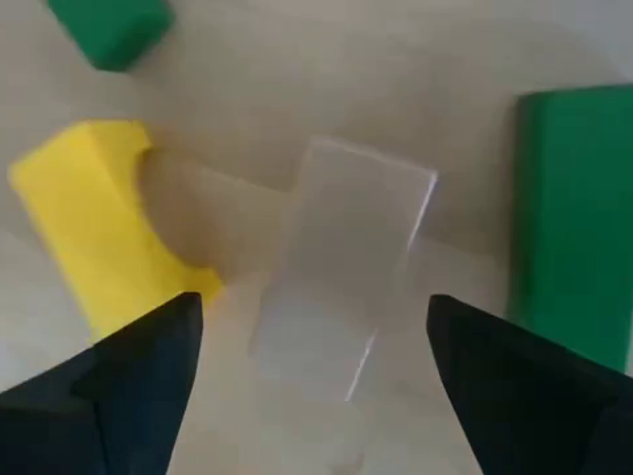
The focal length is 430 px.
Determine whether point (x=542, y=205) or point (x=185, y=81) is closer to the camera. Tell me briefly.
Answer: Point (x=542, y=205) is closer.
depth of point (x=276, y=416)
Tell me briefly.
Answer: It's about 14.9 centimeters away.
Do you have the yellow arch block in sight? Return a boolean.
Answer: True
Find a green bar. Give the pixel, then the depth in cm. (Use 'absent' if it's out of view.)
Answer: (x=583, y=198), 10.1 centimeters
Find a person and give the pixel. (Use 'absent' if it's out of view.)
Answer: absent
